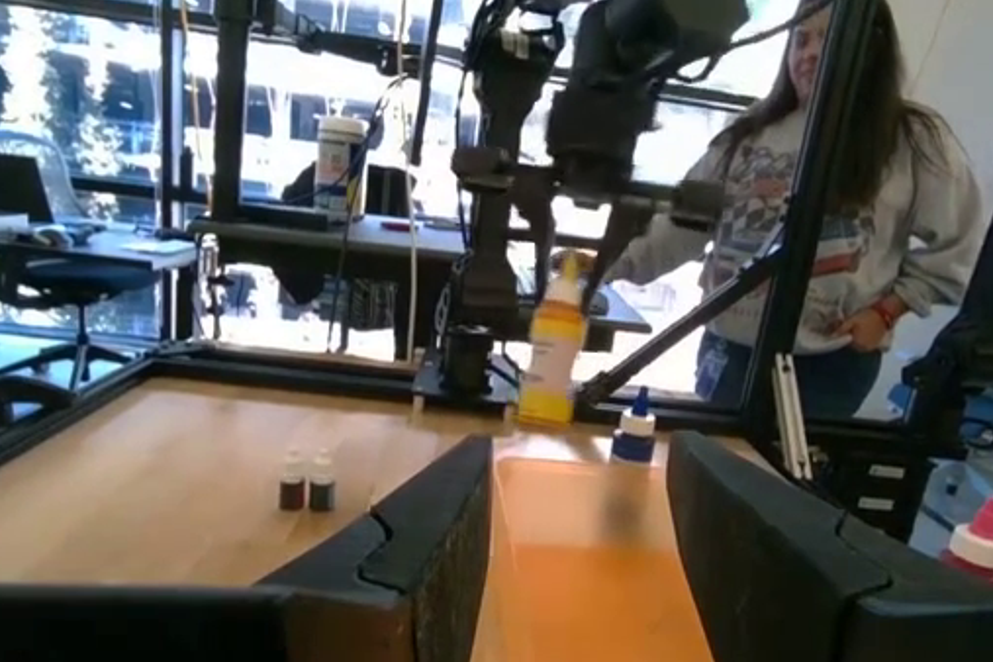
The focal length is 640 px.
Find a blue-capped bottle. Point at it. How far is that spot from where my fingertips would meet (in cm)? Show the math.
Where the fingertips would meet: pixel (568, 463), depth ≈ 11.0 cm
Blue-capped bottle: pixel (635, 433), depth ≈ 52.2 cm
Forward = object depth − fingertip depth = 52.2 − 11.0 = 41.2 cm
Right of the fingertips ≈ 9.4 cm
Down from the fingertips ≈ 4.8 cm
Distance = √(forward² + right² + down²) = √(41.2² + 9.4² + 4.8²) = 42.5 cm
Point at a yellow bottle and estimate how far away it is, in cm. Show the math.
Position in the image: (557, 328)
Edge pixels: (528, 338), (581, 347)
Size in the image = √((581 − 528)² + (347 − 338)²) = 54 px
Physical size ≈ 3.7 cm
Distance from the camera = focal length × physical size / size in the image = 640 × 3.7 / 54 = 43.9 cm
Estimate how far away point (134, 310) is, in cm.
303.3
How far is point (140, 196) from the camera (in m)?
3.299
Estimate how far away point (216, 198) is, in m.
1.057
